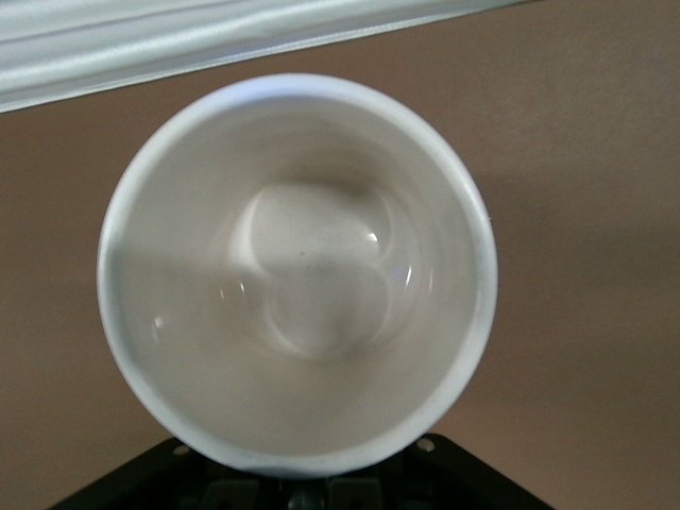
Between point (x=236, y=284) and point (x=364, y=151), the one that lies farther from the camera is point (x=236, y=284).
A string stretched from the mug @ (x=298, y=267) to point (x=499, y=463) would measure 17 cm.
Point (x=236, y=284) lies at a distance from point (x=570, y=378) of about 19 cm.
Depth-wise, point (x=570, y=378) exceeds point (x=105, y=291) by 13 cm.
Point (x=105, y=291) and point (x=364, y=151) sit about 8 cm from each other.
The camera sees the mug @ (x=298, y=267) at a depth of 18 cm.
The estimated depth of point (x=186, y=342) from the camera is 12 cm.
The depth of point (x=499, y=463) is 23 cm.
